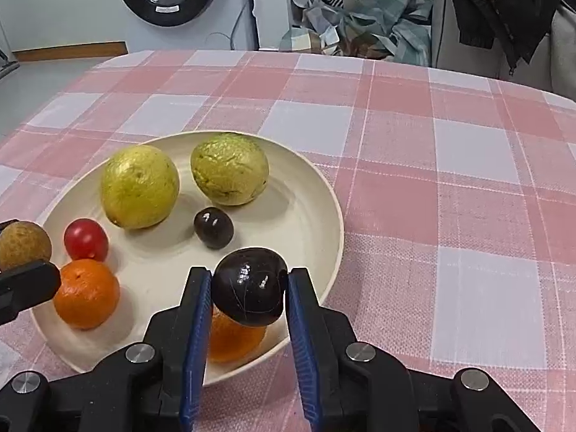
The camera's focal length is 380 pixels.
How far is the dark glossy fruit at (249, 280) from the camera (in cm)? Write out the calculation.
Physical size ~ 2.5 cm
Edge pixels: (242, 324), (255, 247)
Size in pixels = sqrt((255 - 242)**2 + (324 - 247)**2) = 78 px
Depth = focal length * physical size / size in pixels = 380 * 2.5 / 78 = 12.2 cm
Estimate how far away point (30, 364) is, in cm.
18.5
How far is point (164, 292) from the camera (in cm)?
21.4
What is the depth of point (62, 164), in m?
0.33
